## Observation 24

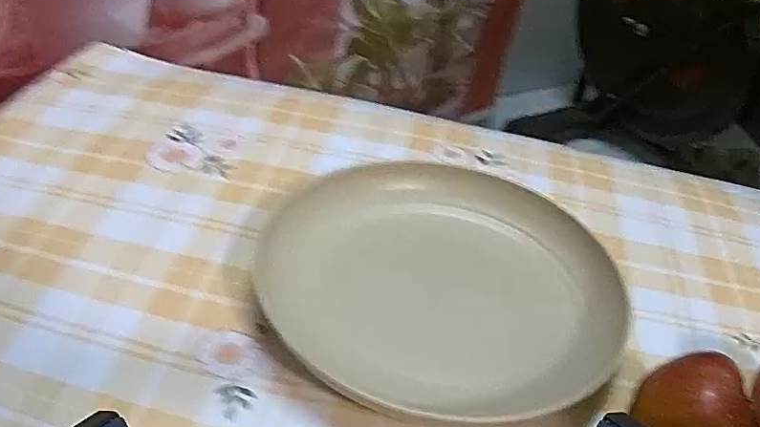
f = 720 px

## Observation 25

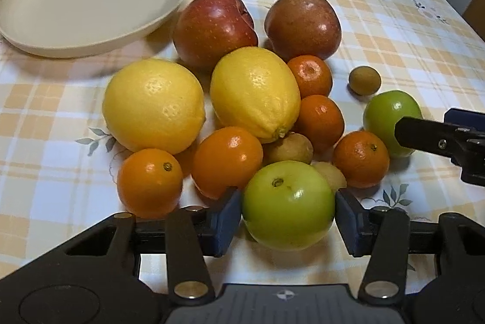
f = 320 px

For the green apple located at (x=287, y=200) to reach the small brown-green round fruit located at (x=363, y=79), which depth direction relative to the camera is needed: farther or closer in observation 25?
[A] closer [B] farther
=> B
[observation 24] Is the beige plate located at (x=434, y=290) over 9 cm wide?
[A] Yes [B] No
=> A
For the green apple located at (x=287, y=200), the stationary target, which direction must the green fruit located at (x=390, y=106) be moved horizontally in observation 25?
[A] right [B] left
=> B
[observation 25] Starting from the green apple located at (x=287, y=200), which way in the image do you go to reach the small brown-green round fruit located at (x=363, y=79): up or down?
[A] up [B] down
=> A
